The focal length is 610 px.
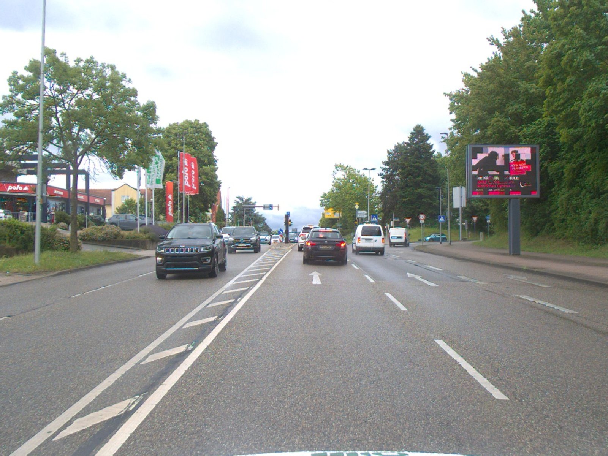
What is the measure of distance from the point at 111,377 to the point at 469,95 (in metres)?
42.4

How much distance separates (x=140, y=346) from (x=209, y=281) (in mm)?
9952

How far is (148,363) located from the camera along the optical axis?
22.8 feet

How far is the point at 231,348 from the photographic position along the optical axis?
7838 millimetres

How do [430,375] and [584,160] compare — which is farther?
[584,160]

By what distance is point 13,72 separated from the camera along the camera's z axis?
24.9 meters

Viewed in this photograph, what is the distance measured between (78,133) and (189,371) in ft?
78.9

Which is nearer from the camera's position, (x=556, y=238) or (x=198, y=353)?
(x=198, y=353)

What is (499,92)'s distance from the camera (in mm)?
42082

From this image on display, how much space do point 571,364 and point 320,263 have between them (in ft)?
64.5

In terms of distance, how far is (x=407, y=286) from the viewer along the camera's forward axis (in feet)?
53.9

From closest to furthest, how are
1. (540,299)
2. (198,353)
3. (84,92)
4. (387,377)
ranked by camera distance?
(387,377) < (198,353) < (540,299) < (84,92)

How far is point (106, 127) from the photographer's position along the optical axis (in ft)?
85.7

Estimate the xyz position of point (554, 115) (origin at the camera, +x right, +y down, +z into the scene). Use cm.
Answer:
(1379, -590, 3320)

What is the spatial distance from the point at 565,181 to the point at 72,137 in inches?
1099

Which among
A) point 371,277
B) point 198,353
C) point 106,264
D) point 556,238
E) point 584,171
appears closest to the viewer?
point 198,353

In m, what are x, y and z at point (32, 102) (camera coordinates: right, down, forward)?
(-11.22, -4.96, 25.82)

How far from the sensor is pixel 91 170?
31.0 metres

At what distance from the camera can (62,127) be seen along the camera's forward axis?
89.5 feet

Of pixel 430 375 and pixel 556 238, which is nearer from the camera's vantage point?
pixel 430 375

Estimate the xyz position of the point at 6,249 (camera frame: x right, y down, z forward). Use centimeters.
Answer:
(-1578, 110, 3319)

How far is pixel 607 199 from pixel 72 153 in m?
28.5

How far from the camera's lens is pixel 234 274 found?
2026cm
